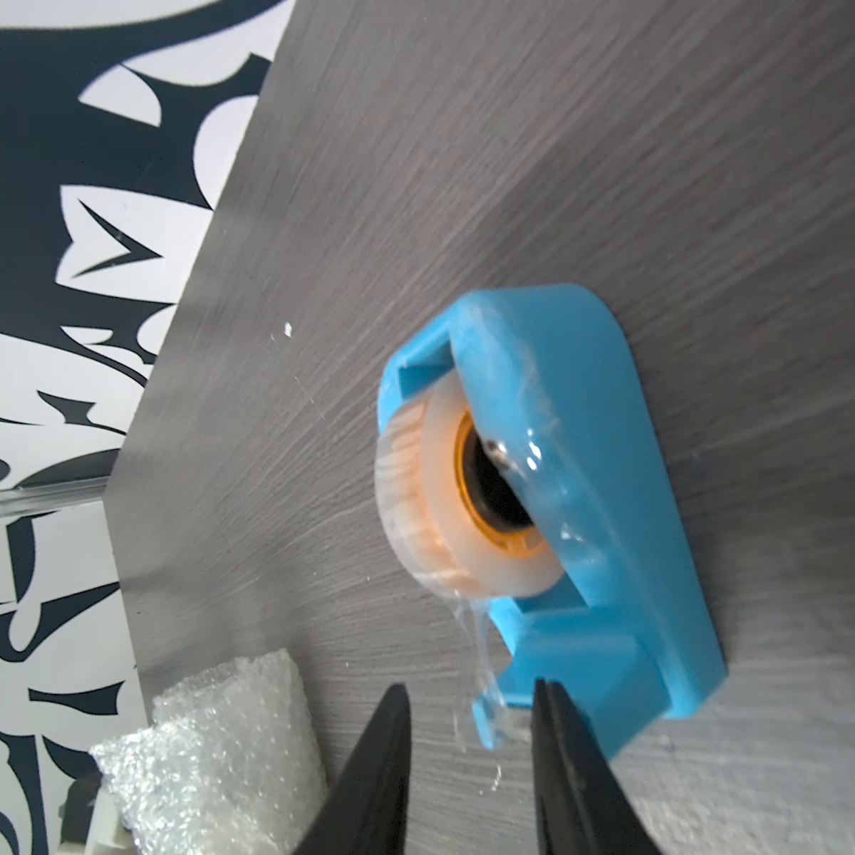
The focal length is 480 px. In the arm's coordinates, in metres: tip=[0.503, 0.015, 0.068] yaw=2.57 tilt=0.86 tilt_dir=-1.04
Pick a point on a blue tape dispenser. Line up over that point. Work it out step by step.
Blue tape dispenser: at (600, 482)
Going straight down, the gripper lands at: (566, 653)
Error right in the picture ≈ 0.009 m
Error up in the picture ≈ 0.039 m
Picture right, in the arm's axes = (cos(yaw), sin(yaw)) = (cos(2.57), sin(2.57)) = (-0.841, 0.541)
Picture up, in the arm's axes = (-sin(yaw), cos(yaw)) = (-0.541, -0.841)
Move = error right * picture right + error up * picture up = 0.009 * (-0.841, 0.541) + 0.039 * (-0.541, -0.841) = (-0.029, -0.028) m
Goal = tip + move = (0.503, 0.015) + (-0.029, -0.028) = (0.474, -0.013) m
Length of the move = sqrt((-0.029)^2 + (-0.028)^2) = 0.040 m
Lined up before the move (within 0.02 m)? 0.040 >= 0.02, so no
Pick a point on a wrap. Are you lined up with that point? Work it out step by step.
Wrap: at (224, 749)
Going straight down, the gripper lands at: (566, 653)
Error right in the picture ≈ -0.176 m
Error up in the picture ≈ -0.109 m
Picture right, in the arm's axes = (cos(yaw), sin(yaw)) = (cos(2.57), sin(2.57)) = (-0.841, 0.541)
Picture up, in the arm's axes = (-sin(yaw), cos(yaw)) = (-0.541, -0.841)
Move = error right * picture right + error up * picture up = -0.176 * (-0.841, 0.541) + (-0.109) * (-0.541, -0.841) = (0.207, -0.004) m
Goal = tip + move = (0.503, 0.015) + (0.207, -0.004) = (0.710, 0.011) m
Length of the move = sqrt(0.207^2 + (-0.004)^2) = 0.207 m
Lined up (within 0.02 m)? 0.207 >= 0.02, so no
